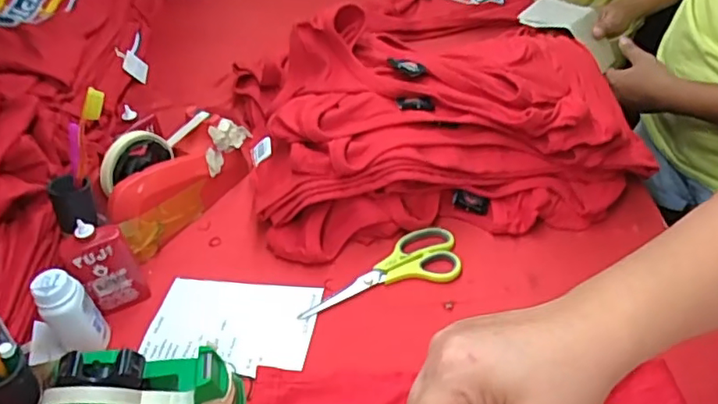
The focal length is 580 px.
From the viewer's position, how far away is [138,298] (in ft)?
2.037

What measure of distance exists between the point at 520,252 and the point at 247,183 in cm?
33.2

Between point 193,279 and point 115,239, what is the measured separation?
0.346ft

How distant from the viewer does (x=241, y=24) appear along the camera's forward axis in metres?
1.157

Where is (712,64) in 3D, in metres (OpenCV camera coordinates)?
(0.439, -0.171, 0.725)

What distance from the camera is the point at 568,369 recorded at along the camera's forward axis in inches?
11.58

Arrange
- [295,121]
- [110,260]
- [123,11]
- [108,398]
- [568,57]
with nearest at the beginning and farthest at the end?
[108,398], [110,260], [295,121], [568,57], [123,11]

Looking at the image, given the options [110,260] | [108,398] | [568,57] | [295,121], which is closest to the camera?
[108,398]

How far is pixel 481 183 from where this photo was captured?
0.656m

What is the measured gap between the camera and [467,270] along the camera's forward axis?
61.7 cm

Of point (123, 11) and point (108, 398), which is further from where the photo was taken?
point (123, 11)

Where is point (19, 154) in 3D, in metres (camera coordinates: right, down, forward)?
(-0.342, -0.048, 0.589)

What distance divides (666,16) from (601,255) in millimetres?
473

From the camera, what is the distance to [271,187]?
2.104ft

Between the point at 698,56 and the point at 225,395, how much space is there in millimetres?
717

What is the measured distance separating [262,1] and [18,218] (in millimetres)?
811

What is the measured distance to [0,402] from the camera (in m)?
0.451

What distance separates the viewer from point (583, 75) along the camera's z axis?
0.702 metres

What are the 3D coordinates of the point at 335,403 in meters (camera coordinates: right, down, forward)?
(-0.020, 0.179, 0.518)

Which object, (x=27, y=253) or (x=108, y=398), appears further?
(x=27, y=253)

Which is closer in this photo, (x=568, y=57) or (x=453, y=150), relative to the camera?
(x=453, y=150)

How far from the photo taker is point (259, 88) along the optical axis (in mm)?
797

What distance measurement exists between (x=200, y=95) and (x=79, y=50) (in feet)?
0.597
